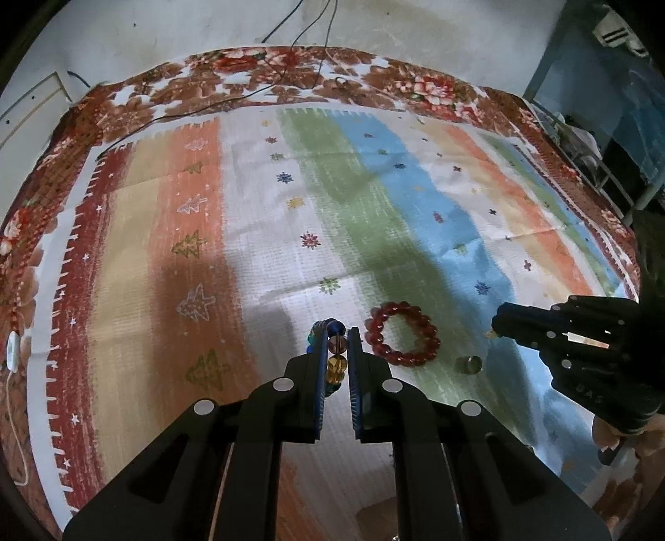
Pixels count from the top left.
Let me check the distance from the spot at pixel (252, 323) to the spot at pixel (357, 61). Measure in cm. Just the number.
86.9
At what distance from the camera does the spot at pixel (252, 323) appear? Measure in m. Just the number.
0.219
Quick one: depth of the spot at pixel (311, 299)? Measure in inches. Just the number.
9.6
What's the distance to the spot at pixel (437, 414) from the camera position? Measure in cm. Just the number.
6.8
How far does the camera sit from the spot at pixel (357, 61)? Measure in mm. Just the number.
628
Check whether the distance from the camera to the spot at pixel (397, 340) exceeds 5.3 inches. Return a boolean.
true
